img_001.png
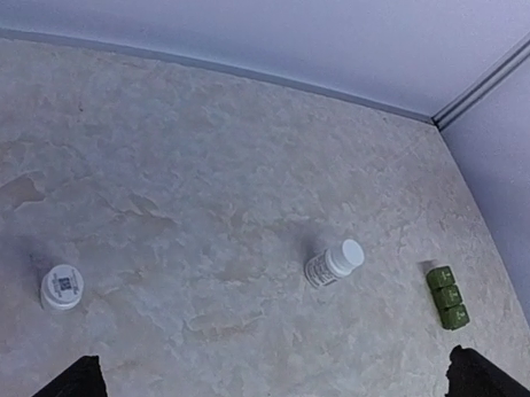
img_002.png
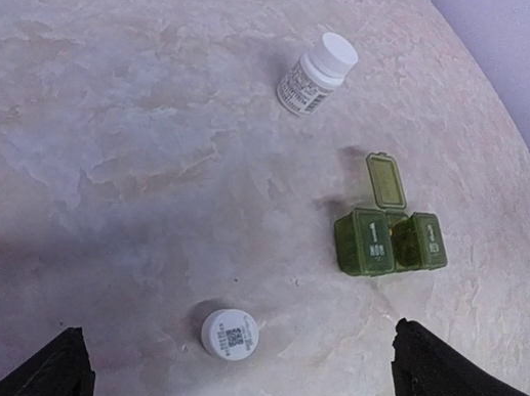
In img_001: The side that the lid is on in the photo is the left.
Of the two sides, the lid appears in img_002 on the right.
